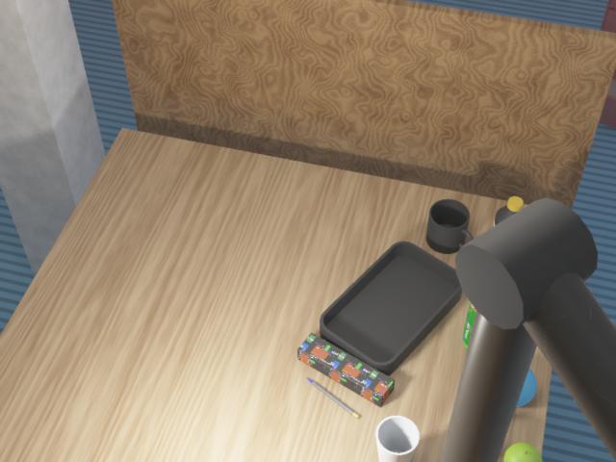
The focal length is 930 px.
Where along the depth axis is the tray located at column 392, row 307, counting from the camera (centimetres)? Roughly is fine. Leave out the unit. 190
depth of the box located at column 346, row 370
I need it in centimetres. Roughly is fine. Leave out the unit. 176
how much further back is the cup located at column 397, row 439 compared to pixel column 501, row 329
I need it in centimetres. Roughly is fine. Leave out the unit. 61
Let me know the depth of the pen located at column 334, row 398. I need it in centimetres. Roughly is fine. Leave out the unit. 175
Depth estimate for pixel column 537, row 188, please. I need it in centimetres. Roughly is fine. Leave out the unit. 216
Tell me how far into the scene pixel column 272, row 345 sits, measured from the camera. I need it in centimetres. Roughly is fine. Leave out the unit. 184
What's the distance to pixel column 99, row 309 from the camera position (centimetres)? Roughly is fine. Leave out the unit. 190
